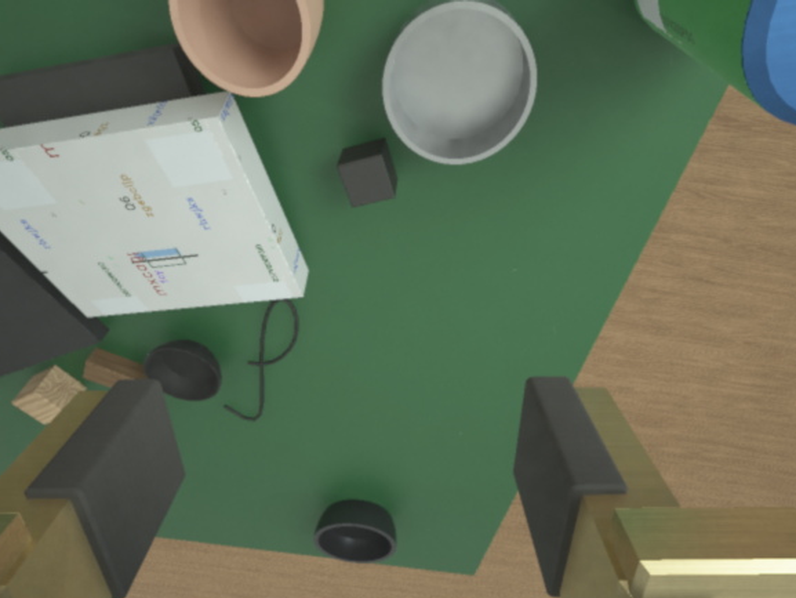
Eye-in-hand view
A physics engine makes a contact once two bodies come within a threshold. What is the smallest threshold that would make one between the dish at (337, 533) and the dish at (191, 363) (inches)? 8 in
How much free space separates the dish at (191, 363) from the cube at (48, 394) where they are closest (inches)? 3 in
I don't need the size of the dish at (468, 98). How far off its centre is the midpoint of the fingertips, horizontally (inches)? 1 in
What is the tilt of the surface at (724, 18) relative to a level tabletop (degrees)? 90 deg
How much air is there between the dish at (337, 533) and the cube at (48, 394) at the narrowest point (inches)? 10 in
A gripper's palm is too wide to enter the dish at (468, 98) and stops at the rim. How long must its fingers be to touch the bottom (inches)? 1 in
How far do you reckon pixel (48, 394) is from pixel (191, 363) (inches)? 5 in
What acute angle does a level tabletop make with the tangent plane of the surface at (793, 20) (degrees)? 0 deg
